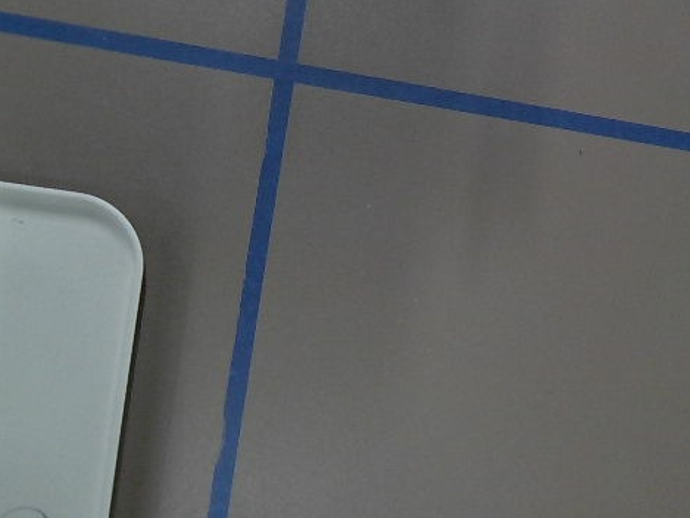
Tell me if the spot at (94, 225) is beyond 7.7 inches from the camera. yes
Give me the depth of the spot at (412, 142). 14.2 inches
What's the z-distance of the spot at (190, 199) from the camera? 13.8 inches
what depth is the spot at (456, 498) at 14.2 inches
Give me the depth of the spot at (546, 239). 14.5 inches
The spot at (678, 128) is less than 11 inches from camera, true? no
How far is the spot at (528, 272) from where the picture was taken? 14.4 inches
